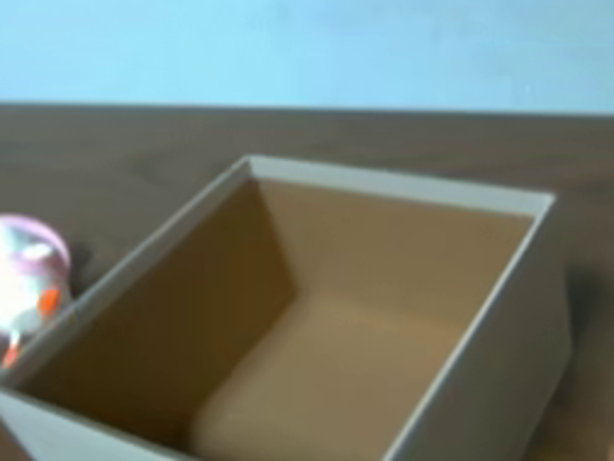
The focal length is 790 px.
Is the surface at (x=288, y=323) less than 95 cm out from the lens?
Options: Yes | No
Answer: Yes
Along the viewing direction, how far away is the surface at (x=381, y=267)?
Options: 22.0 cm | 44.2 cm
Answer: 44.2 cm
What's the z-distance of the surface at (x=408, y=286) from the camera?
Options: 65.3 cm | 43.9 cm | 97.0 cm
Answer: 43.9 cm
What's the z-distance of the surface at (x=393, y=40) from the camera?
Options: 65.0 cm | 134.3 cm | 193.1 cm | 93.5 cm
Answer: 65.0 cm
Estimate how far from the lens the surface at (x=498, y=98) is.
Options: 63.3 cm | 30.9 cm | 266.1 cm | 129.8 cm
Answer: 63.3 cm
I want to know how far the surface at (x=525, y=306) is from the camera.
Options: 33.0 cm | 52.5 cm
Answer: 33.0 cm
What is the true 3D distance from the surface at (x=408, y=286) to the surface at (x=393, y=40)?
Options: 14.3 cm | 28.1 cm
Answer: 28.1 cm
